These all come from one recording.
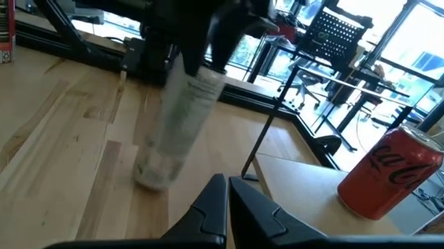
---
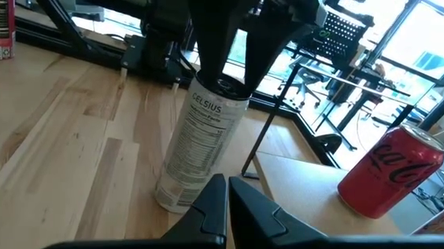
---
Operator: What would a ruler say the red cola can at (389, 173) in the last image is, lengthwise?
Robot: I make the red cola can at (389, 173) in the last image about 12.7 centimeters.
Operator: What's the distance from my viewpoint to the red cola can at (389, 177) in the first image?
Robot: 29.9 centimeters from the camera.
